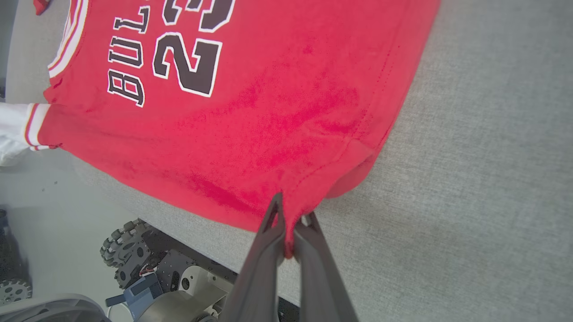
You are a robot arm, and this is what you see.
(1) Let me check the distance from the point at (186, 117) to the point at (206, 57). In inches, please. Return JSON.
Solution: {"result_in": 1.9}
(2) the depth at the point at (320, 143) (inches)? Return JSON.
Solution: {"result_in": 5.1}
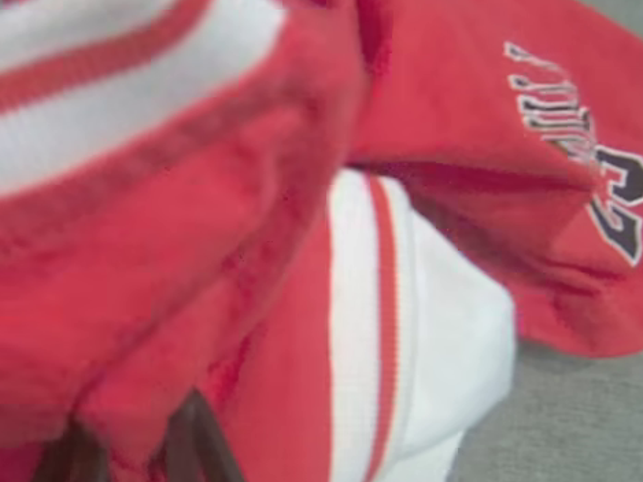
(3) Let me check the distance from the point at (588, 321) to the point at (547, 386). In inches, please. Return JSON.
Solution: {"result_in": 0.9}
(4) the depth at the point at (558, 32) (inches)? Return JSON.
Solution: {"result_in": 8.2}
